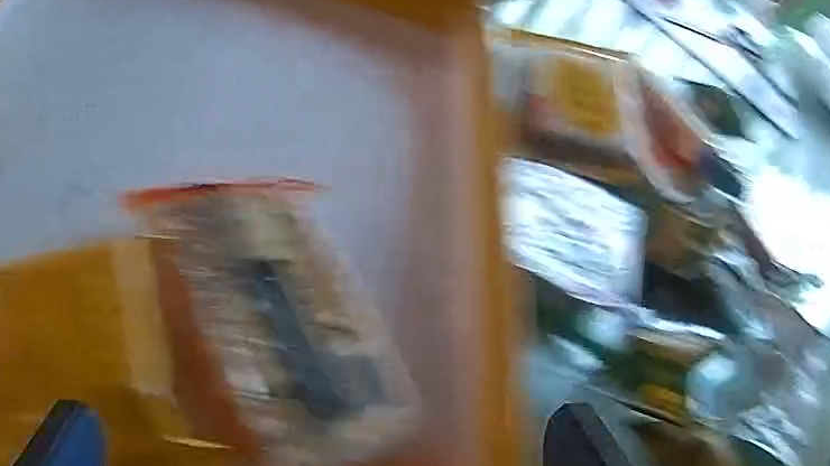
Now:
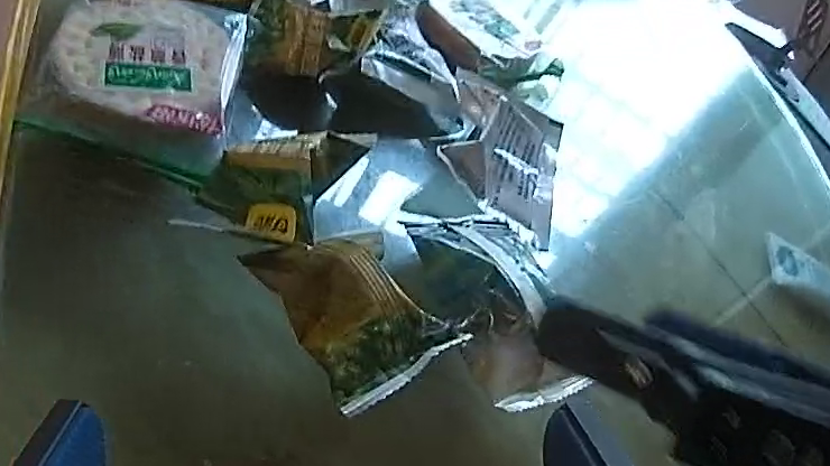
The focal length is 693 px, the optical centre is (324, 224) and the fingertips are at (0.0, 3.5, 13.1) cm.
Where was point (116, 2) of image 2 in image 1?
[530, 167]
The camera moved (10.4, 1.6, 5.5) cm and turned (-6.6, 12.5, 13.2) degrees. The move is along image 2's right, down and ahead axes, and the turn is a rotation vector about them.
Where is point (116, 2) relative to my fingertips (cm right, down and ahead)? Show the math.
Match in image 1: (530, 167)
Lens distortion: too large to triangulate
Estimated depth ≈ 26.7 cm
Right of the camera ≈ -8.6 cm
Down from the camera ≈ -9.2 cm
Offset = (right, down, depth) - fingertips = (-8.6, -9.2, 26.7) - (0.0, 3.5, 13.1) = (-8.6, -12.7, 13.6) cm
Is that point where the fingertips would close? no
